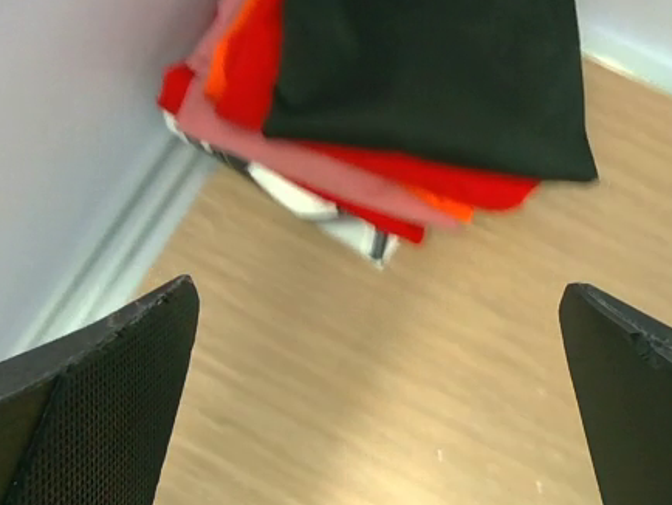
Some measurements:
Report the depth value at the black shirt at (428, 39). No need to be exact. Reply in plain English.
41 centimeters, roughly.
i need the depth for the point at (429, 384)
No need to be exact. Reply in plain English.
It's about 49 centimeters away.
